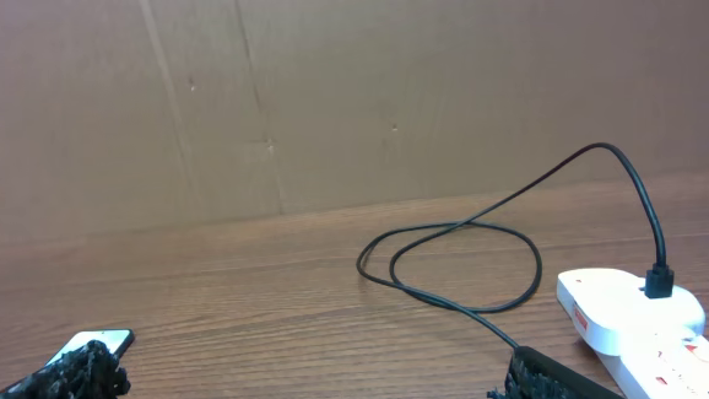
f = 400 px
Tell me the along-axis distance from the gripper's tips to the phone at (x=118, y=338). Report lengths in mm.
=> 253 mm
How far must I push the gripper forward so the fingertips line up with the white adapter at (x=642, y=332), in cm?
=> 13.1 cm
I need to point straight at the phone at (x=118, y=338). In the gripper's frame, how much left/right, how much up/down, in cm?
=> left: 20.9 cm, then down: 21.5 cm
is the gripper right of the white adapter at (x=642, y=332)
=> nope
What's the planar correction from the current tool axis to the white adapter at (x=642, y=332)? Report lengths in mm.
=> right: 210 mm, then down: 101 mm
